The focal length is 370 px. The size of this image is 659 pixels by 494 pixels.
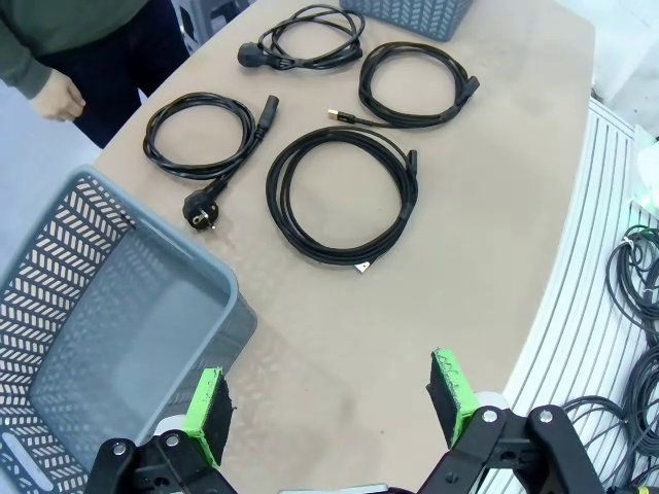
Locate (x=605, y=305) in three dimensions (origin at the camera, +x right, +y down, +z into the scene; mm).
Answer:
(478, 69, 535)

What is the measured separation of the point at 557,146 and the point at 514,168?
9.6cm

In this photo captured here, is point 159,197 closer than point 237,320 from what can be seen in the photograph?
No

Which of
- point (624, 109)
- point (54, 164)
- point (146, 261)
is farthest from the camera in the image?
point (54, 164)

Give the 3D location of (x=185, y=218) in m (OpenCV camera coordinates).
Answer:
(-0.164, -0.052, 0.382)

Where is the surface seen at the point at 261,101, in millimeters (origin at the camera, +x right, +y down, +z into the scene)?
(-100, -221, 457)

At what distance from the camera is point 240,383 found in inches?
14.01

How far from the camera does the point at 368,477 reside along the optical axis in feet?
1.088

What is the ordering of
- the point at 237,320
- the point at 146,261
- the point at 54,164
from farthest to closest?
the point at 54,164, the point at 146,261, the point at 237,320

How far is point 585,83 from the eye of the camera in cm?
49.5

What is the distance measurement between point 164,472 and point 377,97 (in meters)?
0.483

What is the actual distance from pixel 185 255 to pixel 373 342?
204mm

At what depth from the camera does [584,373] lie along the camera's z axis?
0.503m

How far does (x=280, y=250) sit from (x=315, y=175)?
10.0 centimetres

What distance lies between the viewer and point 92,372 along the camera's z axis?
1.156ft

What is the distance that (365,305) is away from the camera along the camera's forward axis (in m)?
0.381

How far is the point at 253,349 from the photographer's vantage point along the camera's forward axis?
36.6cm

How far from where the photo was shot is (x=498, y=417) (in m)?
0.091

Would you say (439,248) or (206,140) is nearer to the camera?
(439,248)

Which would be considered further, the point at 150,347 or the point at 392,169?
the point at 392,169

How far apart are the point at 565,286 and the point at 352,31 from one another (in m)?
0.538

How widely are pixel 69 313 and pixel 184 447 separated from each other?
0.397 m

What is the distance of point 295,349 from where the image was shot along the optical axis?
367 mm
